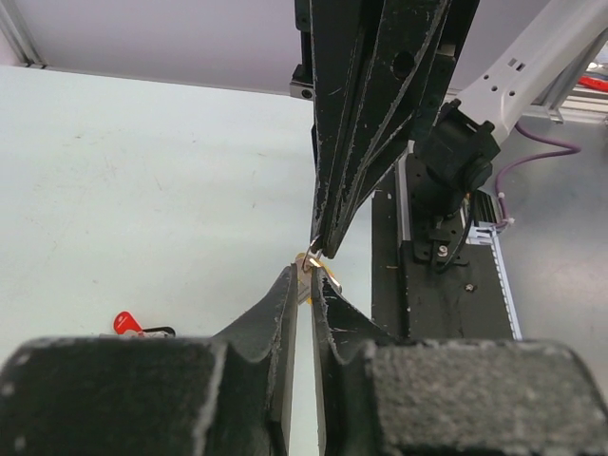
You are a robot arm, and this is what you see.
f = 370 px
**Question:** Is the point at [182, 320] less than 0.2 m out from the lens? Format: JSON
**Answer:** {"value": false}

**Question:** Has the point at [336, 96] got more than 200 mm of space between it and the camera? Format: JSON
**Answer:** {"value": false}

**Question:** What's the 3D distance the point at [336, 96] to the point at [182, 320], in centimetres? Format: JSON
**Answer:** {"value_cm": 33.7}

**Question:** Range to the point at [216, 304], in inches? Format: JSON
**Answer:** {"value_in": 16.5}

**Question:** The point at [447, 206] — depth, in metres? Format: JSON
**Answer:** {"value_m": 0.481}

